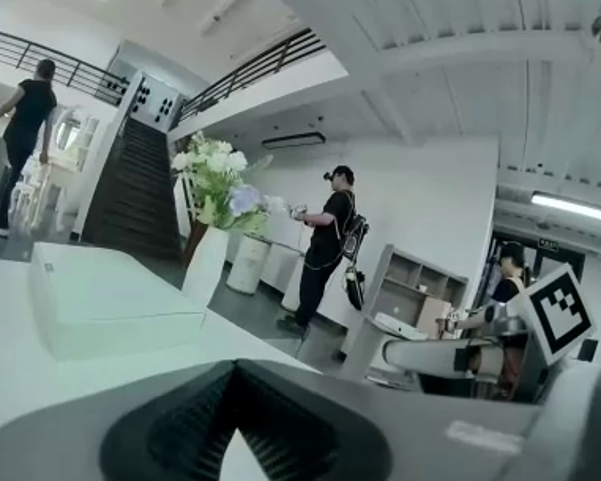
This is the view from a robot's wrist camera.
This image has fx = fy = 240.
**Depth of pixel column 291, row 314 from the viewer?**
Approximately 261.4 cm

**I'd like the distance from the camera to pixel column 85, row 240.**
Approximately 195.1 cm

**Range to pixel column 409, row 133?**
Approximately 288.5 cm

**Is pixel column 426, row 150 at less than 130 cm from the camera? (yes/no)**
No

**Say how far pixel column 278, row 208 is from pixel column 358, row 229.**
Approximately 197.1 cm

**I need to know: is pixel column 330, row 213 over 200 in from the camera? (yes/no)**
No

